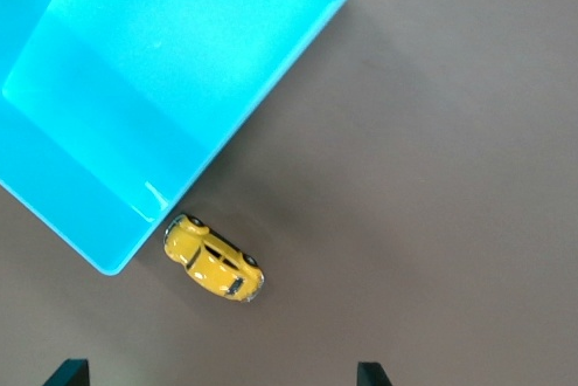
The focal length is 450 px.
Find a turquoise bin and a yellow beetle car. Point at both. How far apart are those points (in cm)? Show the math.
Turquoise bin: at (103, 47), depth ≈ 43.6 cm
Yellow beetle car: at (215, 263), depth ≈ 44.1 cm
Offset across the image ≈ 23.6 cm
Depth offset = 44.1 - 43.6 = 0.5 cm
Total distance = sqrt(offset across the image^2 + depth offset^2) = sqrt(23.6^2 + 0.5^2) = 23.6 cm
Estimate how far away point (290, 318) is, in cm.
48.4
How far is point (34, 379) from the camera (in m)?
0.58
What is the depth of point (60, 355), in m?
0.56
